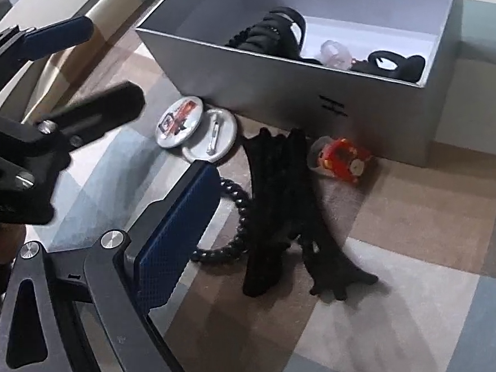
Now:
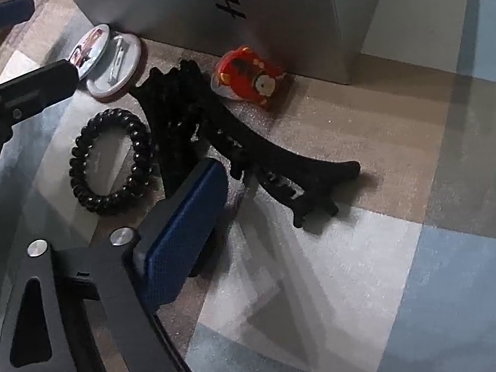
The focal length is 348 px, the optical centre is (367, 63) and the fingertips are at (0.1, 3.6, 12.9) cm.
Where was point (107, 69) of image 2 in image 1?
[203, 139]
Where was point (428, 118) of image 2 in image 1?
[487, 194]
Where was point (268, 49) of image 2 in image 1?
[358, 137]
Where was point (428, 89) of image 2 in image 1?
[487, 171]
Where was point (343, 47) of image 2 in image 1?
[423, 139]
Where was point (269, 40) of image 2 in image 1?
[361, 132]
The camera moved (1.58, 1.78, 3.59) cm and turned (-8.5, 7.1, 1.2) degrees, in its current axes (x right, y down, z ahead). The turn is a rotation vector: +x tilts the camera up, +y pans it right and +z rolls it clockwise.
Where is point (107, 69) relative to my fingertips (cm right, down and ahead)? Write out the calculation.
In image 1: (203, 139)
Lens distortion: too large to triangulate
Depth ≈ 14.9 cm
Right of the camera ≈ -13.9 cm
Down from the camera ≈ 0.3 cm
Offset = (right, down, depth) - fingertips = (-13.9, 0.3, 14.9) - (0.1, 3.6, 12.9) = (-14.0, -3.3, 2.0) cm
If I closed now, would that point be between the fingertips? no
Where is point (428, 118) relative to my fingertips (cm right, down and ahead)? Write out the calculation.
In image 1: (487, 194)
Lens distortion: too large to triangulate
Depth ≈ 13.0 cm
Right of the camera = (x - centre x) × depth / focal length = (428 - 367) × 13.0 / 348 = 2.3 cm
Down from the camera = (y - centre y) × depth / focal length = (118 - 63) × 13.0 / 348 = 2.1 cm
Offset = (right, down, depth) - fingertips = (2.3, 2.1, 13.0) - (0.1, 3.6, 12.9) = (2.2, -1.5, 0.1) cm
If I closed now, would that point be between the fingertips? maybe
